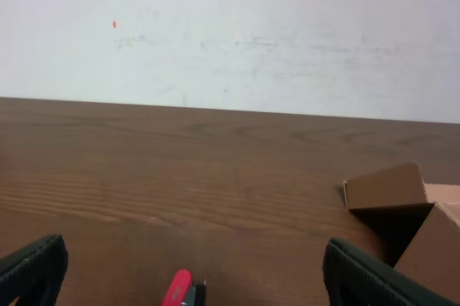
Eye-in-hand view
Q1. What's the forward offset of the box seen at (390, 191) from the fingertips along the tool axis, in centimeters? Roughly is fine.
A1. 16cm

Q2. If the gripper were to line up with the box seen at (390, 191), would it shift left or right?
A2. right

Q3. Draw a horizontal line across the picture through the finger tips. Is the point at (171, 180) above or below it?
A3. above

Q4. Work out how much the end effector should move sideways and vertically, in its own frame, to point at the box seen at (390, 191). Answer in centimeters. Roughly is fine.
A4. 20cm to the right; 9cm down

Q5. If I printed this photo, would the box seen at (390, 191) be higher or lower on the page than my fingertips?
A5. higher

